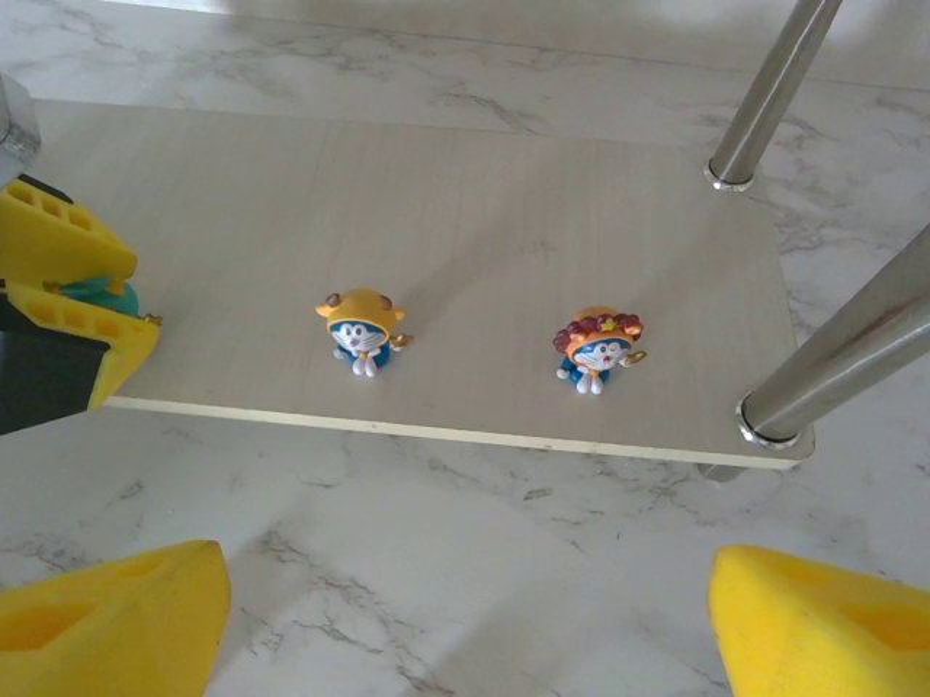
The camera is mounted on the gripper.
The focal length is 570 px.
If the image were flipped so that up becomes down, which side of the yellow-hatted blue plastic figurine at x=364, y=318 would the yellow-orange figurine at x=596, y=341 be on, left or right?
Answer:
right
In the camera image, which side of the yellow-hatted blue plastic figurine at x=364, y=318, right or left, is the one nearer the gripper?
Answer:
right
